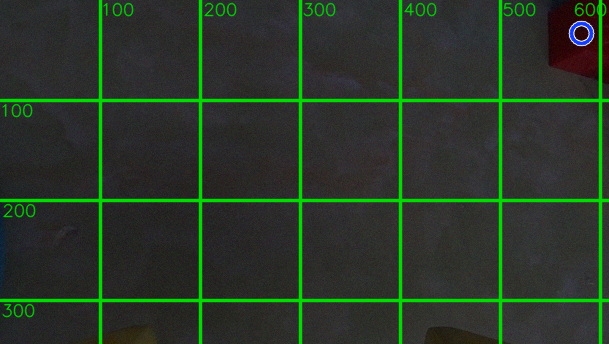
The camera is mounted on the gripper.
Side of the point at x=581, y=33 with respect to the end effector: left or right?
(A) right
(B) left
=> A
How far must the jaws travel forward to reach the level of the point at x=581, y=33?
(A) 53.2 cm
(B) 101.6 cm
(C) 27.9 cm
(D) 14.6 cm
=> D
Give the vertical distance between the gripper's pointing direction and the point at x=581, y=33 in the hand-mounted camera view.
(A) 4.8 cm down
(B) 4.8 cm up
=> B
